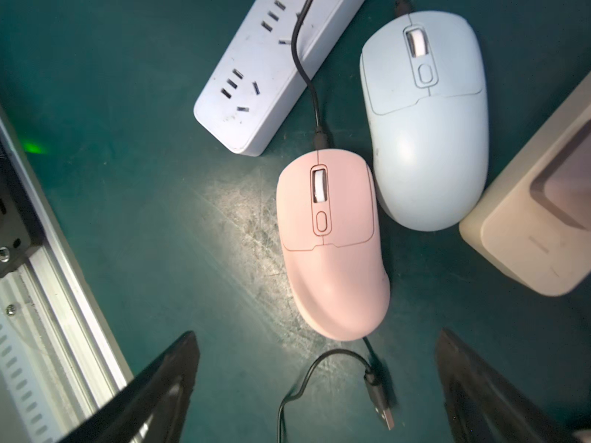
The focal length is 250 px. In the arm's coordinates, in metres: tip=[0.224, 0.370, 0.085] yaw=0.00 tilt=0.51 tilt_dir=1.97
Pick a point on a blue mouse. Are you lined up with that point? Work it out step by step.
Blue mouse: pixel (426, 133)
Going straight down, the gripper lands at: (326, 315)
Error right in the image ~ 0.048 m
Error up in the image ~ 0.087 m
Image right, in the arm's axes = (cos(yaw), sin(yaw)) = (cos(0.00), sin(0.00)) = (1.000, 0.000)
Image up, in the arm's axes = (-sin(yaw), cos(yaw)) = (0.000, 1.000)
Move = error right * image right + error up * image up = 0.048 * (1.000, 0.000) + 0.087 * (0.000, 1.000) = (0.048, 0.087) m
Target = tip + move = (0.224, 0.370) + (0.048, 0.087) = (0.272, 0.457) m
Distance to move = sqrt(0.048**2 + 0.087**2) = 0.099 m
Lined up (within 0.02 m)? 0.099 >= 0.02, so no
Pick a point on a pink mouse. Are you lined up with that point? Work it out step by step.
Pink mouse: pixel (330, 246)
Going straight down, the gripper lands at: (326, 315)
Error right in the image ~ 0.002 m
Error up in the image ~ 0.034 m
Image right, in the arm's axes = (cos(yaw), sin(yaw)) = (cos(0.00), sin(0.00)) = (1.000, 0.000)
Image up, in the arm's axes = (-sin(yaw), cos(yaw)) = (0.000, 1.000)
Move = error right * image right + error up * image up = 0.002 * (1.000, 0.000) + 0.034 * (0.000, 1.000) = (0.002, 0.034) m
Target = tip + move = (0.224, 0.370) + (0.002, 0.034) = (0.226, 0.404) m
Distance to move = sqrt(0.002**2 + 0.034**2) = 0.034 m
Lined up (within 0.02 m)? 0.034 >= 0.02, so no
